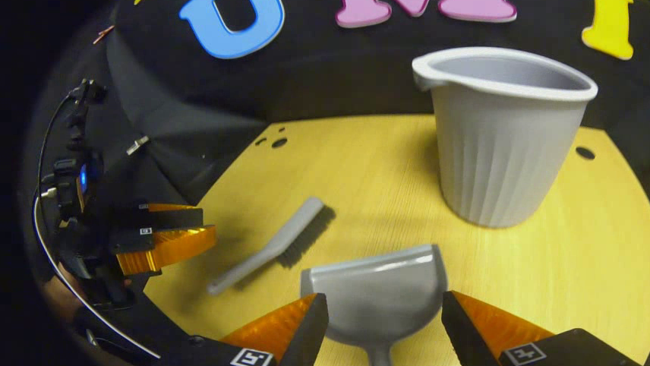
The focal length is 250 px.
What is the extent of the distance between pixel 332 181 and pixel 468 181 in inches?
12.29

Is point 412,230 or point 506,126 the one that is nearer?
point 506,126

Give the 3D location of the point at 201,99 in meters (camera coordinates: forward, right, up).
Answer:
(0.712, -0.437, 0.318)

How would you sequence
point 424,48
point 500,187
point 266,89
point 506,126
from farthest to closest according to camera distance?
point 266,89 → point 424,48 → point 500,187 → point 506,126

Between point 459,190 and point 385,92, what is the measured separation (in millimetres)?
386

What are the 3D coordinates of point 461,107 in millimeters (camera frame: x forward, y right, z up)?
(199, 128, 87)

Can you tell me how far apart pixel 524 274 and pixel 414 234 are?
0.19 metres

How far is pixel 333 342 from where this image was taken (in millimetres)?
272

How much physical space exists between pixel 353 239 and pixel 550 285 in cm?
33.2

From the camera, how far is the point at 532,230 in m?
0.28

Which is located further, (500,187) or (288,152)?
(288,152)

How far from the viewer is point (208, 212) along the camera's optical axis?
613mm

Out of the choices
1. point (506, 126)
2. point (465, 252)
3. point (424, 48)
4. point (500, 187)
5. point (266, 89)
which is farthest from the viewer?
point (266, 89)

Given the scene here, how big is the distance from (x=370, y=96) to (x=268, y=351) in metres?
0.62

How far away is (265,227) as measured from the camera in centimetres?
48.9

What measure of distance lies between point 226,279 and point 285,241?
0.414 ft

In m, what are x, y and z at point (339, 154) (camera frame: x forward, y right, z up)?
(0.590, 0.033, 0.079)

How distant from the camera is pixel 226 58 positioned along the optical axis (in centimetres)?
54.8

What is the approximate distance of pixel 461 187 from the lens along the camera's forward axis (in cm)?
27.0

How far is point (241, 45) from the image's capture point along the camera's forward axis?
50.8cm

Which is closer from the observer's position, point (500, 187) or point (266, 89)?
point (500, 187)

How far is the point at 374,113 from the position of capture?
2.126 feet

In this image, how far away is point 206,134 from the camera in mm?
773
